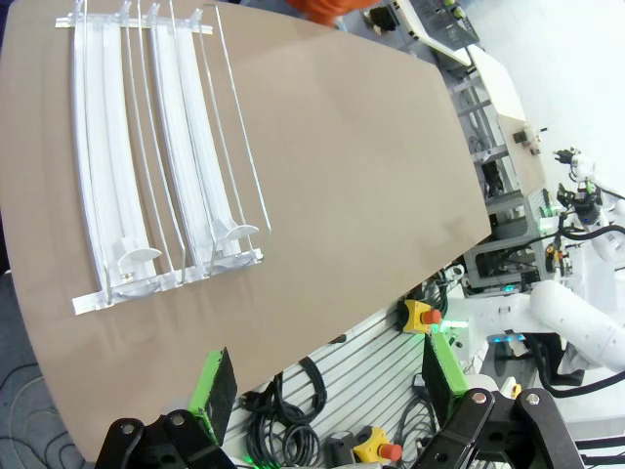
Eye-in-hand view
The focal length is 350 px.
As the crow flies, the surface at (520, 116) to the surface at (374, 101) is 310 cm.
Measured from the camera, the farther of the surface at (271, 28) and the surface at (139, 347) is the surface at (271, 28).
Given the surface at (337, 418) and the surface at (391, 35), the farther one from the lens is the surface at (391, 35).
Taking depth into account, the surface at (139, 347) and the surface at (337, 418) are 49 cm apart.
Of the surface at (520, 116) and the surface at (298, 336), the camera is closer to the surface at (298, 336).
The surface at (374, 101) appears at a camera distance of 73 cm.
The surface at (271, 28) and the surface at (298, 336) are 54 cm apart.
